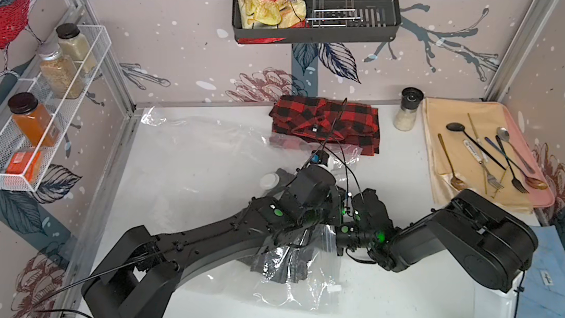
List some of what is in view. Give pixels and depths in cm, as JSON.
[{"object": "black ladle spoon", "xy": [455, 127], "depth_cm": 116.3}, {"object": "spice jar silver lid", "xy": [62, 74], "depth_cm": 76.9}, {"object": "glass shaker black lid", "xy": [407, 117], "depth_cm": 113.7}, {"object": "iridescent spoon", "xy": [532, 182], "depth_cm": 101.9}, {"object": "small orange box", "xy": [23, 162], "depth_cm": 68.5}, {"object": "spice jar black lid", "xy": [72, 43], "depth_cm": 81.4}]
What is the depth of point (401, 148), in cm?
112.3
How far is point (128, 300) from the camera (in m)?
0.441
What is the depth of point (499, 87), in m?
1.206
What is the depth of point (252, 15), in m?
0.879
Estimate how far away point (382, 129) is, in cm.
120.1
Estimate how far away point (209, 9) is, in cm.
103.8
